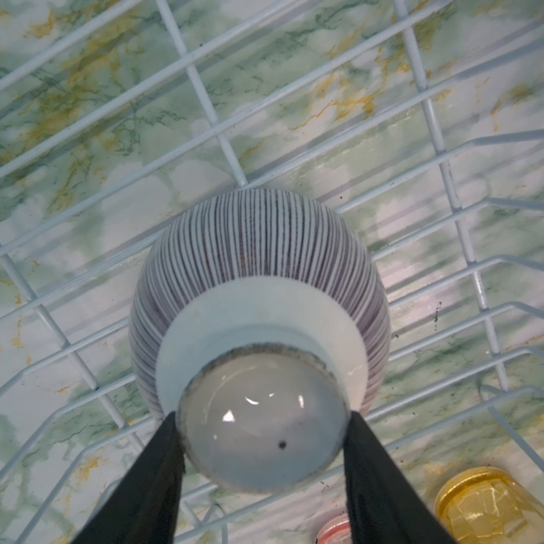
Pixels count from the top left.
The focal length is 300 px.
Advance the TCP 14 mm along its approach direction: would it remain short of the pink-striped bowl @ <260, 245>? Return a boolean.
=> True
